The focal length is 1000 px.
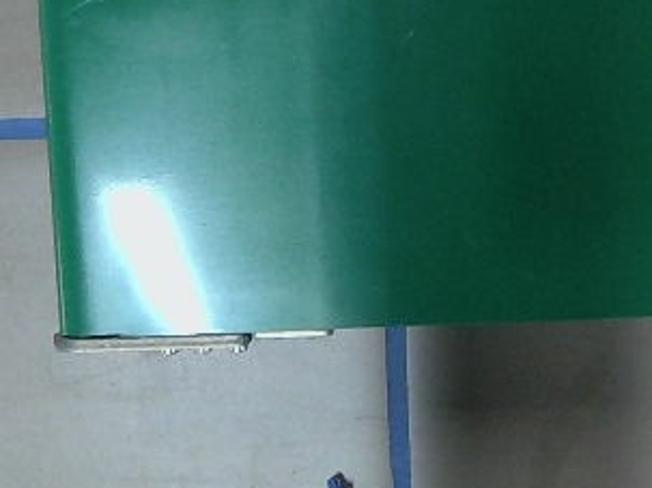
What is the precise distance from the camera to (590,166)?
392mm

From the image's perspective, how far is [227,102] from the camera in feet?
1.32

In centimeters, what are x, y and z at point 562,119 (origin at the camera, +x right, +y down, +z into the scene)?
(9.5, -5.0, 39.1)

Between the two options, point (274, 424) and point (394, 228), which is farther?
point (274, 424)

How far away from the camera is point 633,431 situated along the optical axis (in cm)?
47.9

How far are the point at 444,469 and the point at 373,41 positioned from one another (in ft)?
0.71

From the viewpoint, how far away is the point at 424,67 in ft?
1.29

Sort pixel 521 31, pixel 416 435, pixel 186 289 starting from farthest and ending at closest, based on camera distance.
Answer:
pixel 416 435 > pixel 186 289 > pixel 521 31

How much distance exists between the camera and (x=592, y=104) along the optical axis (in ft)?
1.28

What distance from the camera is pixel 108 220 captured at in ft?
1.36

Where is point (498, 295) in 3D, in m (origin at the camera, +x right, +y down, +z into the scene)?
(0.070, 0.021, 0.403)

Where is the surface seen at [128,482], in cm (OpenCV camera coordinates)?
(-9.5, 11.6, 50.5)

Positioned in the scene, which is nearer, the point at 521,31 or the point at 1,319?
the point at 521,31

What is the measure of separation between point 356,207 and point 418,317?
52 millimetres

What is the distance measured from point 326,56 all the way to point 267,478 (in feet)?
0.71

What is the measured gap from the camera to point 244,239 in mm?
410

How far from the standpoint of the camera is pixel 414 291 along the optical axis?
0.41 m

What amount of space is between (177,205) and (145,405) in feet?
0.43

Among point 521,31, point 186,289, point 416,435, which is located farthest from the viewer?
point 416,435

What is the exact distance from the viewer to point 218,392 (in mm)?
495

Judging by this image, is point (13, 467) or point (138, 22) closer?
point (138, 22)

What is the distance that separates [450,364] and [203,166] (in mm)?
160

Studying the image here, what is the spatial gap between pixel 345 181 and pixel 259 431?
153 millimetres
